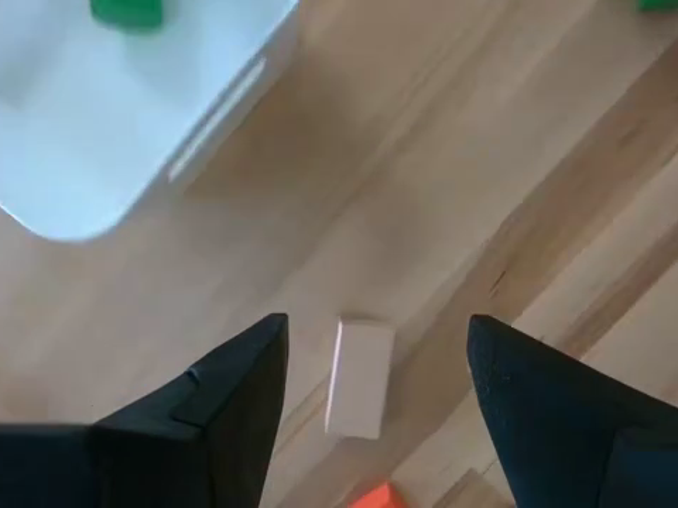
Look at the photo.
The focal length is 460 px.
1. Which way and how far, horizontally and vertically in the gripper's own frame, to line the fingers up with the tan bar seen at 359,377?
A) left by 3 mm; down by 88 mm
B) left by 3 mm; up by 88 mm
A)
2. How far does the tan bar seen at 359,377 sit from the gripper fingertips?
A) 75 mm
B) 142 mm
B)
